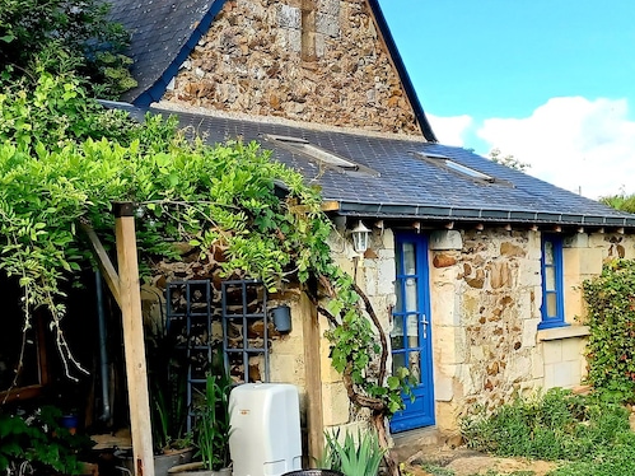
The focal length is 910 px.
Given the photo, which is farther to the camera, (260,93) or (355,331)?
(260,93)

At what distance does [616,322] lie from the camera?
10.6 m

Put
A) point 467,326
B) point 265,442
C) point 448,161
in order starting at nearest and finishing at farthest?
point 265,442 → point 467,326 → point 448,161

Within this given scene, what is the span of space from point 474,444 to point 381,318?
1715mm

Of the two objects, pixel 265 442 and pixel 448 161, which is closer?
pixel 265 442

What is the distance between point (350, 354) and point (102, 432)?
86.7 inches

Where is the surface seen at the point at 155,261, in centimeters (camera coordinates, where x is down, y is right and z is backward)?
(21, -137, -772)

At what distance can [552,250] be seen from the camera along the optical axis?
10.7 m

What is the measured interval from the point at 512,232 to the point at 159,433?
4.44m

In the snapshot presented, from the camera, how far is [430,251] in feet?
29.7

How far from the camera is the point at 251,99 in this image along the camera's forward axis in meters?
10.7

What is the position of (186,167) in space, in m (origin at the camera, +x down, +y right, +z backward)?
(-0.46, -0.86, -5.99)

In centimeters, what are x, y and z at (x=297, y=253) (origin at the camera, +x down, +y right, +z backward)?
(13, -16, -715)

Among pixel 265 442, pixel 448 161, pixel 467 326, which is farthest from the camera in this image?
pixel 448 161

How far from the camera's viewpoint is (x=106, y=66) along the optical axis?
954cm

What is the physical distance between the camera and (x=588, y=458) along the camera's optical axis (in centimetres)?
826

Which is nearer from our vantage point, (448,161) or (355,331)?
(355,331)

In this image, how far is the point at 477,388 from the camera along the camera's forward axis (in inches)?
368

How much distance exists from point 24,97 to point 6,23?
1.44 m

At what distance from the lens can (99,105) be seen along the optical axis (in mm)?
8056

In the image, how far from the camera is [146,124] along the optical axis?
7389 mm

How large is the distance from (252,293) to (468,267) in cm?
246

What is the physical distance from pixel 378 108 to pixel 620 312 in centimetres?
426
